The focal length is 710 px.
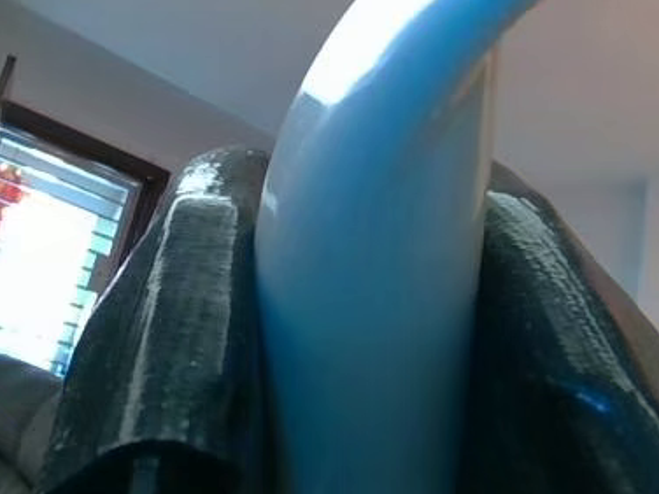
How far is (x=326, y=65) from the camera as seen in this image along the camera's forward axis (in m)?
0.065

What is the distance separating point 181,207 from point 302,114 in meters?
0.015

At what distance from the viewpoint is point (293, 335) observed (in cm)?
6.4

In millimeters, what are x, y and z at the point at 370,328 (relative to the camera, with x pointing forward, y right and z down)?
(63, 3, 7)

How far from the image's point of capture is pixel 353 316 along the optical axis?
0.206 feet

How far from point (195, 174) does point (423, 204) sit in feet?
0.088

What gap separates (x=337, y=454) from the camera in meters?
0.067

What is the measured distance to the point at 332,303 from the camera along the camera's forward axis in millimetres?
63

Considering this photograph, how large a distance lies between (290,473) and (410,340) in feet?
0.056

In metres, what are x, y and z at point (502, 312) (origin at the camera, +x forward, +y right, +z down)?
(0.065, 0.015, 0.005)

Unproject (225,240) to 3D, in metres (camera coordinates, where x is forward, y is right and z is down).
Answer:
(0.065, -0.010, -0.001)

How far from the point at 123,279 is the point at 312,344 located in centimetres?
1.8

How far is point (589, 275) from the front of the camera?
0.217 ft

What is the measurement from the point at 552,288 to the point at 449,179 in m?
0.013

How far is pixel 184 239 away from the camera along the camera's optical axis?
6.5cm

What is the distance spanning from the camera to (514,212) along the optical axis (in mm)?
71

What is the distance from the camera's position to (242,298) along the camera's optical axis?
6.1 cm
